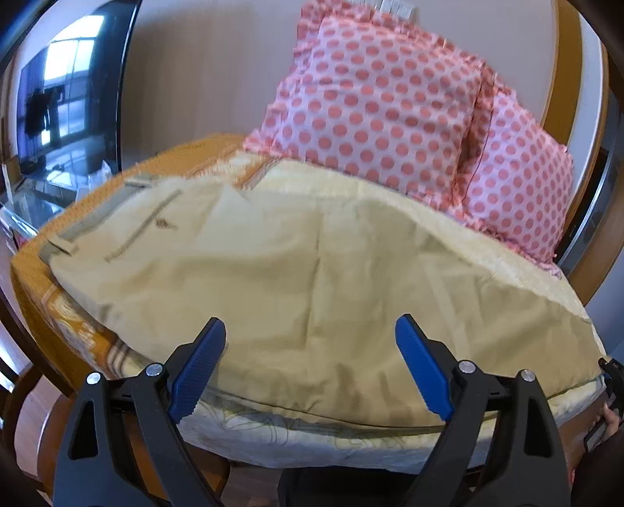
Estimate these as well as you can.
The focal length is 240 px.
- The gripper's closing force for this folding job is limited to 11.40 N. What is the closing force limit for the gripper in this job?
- 11.40 N
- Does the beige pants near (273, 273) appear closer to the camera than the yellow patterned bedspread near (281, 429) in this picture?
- no
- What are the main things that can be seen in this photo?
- A bed with a patterned cover, beige trousers, two ruffled polka-dot pillows, a dark glossy screen, wooden chair parts and gripper jaws.
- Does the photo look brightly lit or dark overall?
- Brightly lit
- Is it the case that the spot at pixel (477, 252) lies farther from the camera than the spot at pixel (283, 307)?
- yes
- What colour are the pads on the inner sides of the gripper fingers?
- The pads on the gripper fingers are blue.
